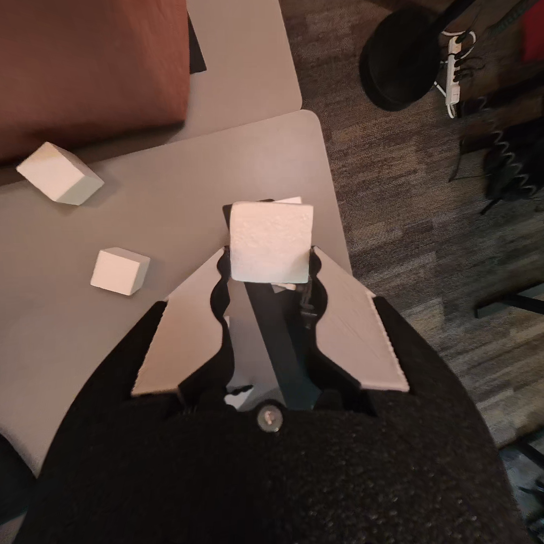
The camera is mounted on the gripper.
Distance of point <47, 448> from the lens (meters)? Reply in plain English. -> From the lens, point <47, 448> is about 0.382 meters away.
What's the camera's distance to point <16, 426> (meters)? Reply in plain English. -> Point <16, 426> lies at roughly 0.366 meters from the camera.
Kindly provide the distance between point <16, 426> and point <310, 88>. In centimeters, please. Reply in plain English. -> A string stretched from point <16, 426> to point <310, 88> would measure 144.6 centimeters.
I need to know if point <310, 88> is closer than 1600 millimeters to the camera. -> Yes.
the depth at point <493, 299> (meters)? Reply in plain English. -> In camera coordinates, point <493, 299> has a depth of 1.526 meters.
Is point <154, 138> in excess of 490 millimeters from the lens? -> No.
